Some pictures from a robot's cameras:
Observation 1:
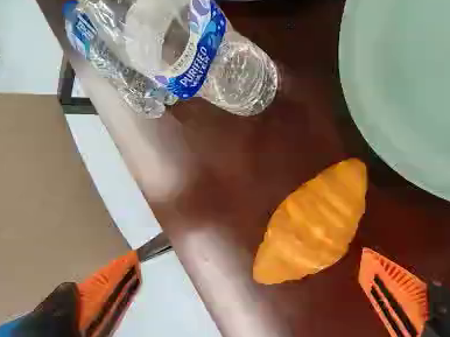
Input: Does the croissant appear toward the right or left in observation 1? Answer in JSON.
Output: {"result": "right"}
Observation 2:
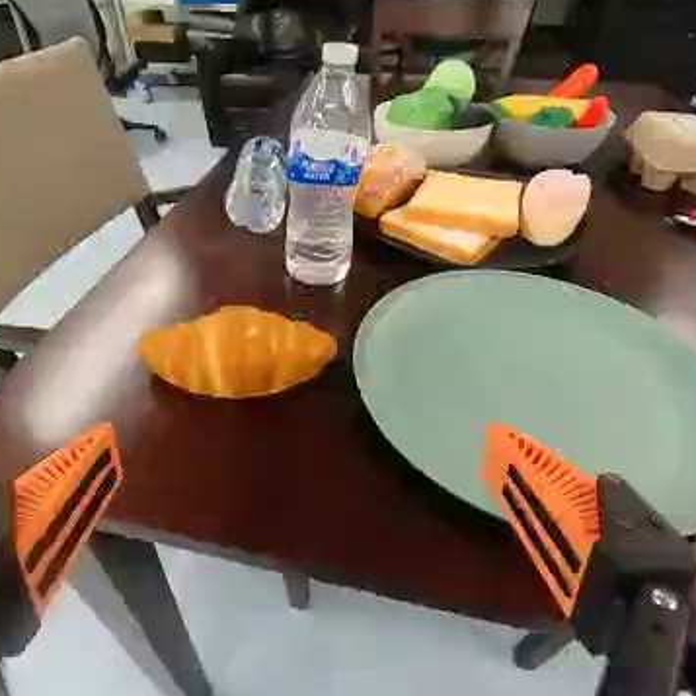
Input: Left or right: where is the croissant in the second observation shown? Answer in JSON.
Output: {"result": "left"}
